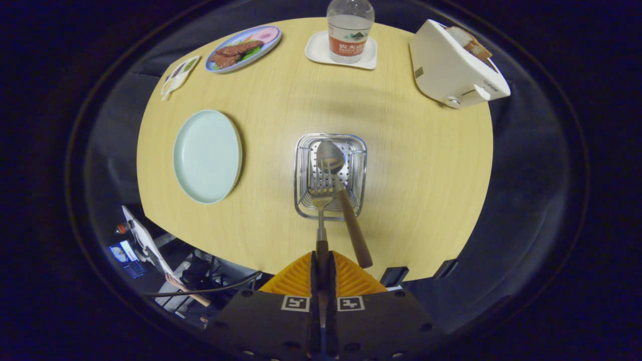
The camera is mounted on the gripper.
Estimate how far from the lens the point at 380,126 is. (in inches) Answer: 10 inches
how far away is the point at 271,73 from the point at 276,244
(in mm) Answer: 411 millimetres
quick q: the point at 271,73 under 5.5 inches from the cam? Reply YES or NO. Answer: NO
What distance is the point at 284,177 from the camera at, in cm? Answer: 28 centimetres
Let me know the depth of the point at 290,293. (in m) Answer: 0.07 metres
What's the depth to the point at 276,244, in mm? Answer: 322 millimetres
